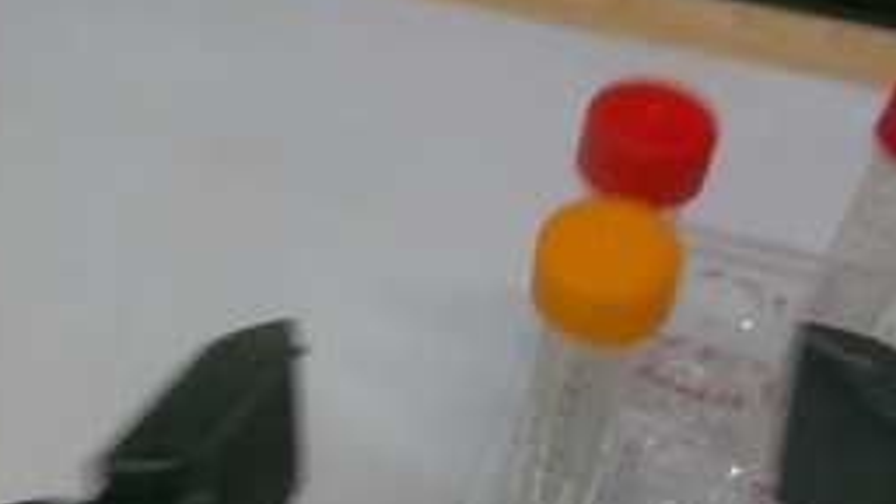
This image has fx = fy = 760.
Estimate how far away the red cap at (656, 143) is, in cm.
11.5
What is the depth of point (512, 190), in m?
0.295
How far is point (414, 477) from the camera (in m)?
0.217
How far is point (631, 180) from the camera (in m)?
0.116
